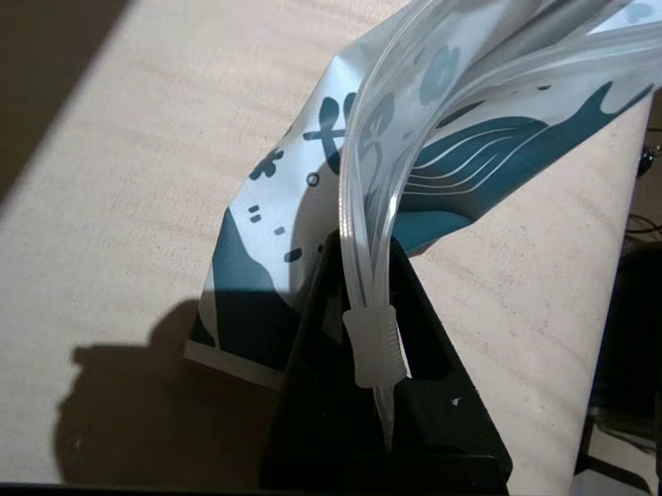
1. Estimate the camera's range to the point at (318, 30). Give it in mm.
159 mm
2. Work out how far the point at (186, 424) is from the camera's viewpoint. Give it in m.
0.121 m
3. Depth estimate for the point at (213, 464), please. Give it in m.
0.120 m
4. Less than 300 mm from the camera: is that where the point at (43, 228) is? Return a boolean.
true
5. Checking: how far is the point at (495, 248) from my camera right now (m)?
0.155 m
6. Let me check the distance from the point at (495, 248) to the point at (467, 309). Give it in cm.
2.5 cm
